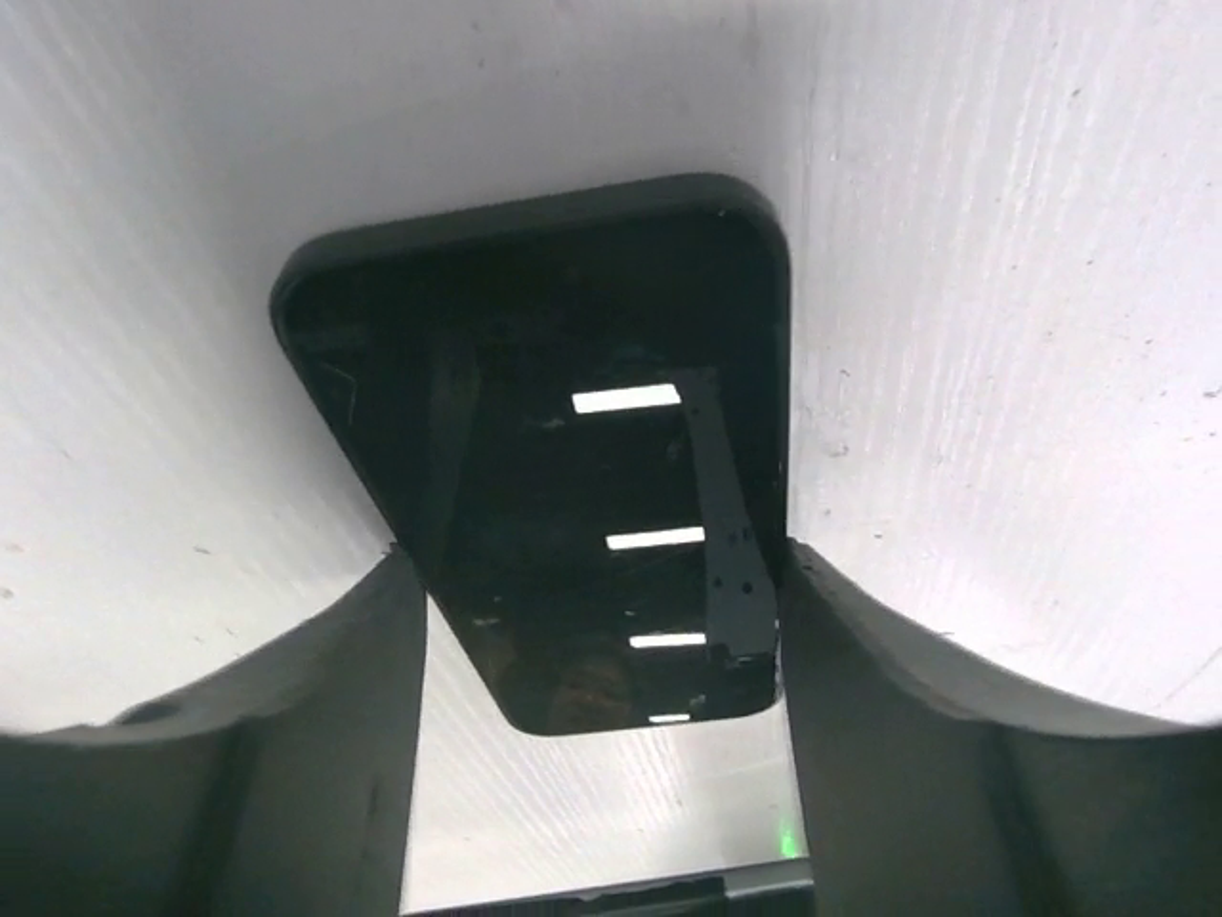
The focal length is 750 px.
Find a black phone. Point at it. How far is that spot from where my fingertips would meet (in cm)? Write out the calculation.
Where the fingertips would meet: pixel (606, 557), depth ≈ 14.9 cm
Black phone: pixel (554, 384), depth ≈ 11.1 cm
Ahead = object depth - fingertip depth = 11.1 - 14.9 = -3.8 cm
Right of the fingertips ≈ -0.7 cm
Down from the fingertips ≈ -3.0 cm
Distance = sqrt(ahead^2 + right^2 + down^2) = sqrt((-3.8)^2 + (-0.7)^2 + (-3.0)^2) = 4.9 cm
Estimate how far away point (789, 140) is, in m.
0.097
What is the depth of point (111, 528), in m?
0.139
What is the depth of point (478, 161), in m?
0.096
